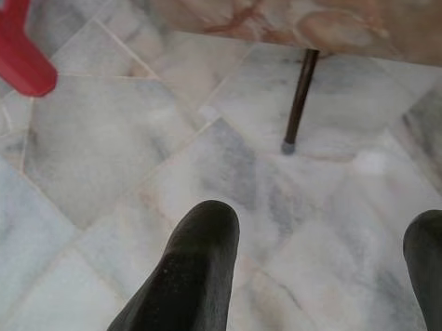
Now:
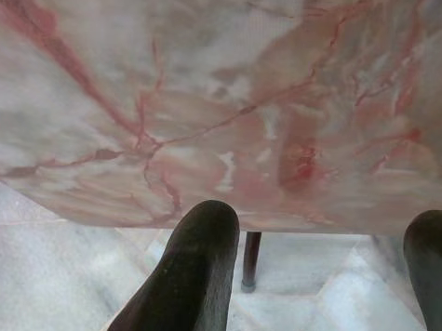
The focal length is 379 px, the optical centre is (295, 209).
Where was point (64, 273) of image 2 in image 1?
[123, 122]
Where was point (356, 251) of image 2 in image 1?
[389, 131]
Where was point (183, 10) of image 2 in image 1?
out of view
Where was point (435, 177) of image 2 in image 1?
out of view
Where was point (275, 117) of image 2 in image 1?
out of view
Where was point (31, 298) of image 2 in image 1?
[92, 139]
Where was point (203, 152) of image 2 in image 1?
out of view
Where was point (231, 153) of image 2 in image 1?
out of view
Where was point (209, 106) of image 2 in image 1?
out of view
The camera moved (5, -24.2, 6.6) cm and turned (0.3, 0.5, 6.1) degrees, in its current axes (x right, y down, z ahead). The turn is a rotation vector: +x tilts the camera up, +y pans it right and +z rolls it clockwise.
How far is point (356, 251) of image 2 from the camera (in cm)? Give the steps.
Match in image 1: (389, 131)
Lens distortion: small
Without the rotation = (389, 131) rotated by (-0.3, -0.5, -6.1) degrees = (377, 124)
Parallax in y = 124 - 251 = -127 px
Pixels from centre = 124 - 209 = -85 px
Depth = (focal length * move down - pixels from centre * move ahead) / parallax = (379 * (-24.2) - (-85) * 6.6) / (-127) = (-9171.8 - (-561)) / (-127) = -8610.8 / (-127) = 67.8 cm
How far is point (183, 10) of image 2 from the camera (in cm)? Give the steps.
Match in image 1: out of view, so can't triangulate
Estimated depth: about 14.0 cm
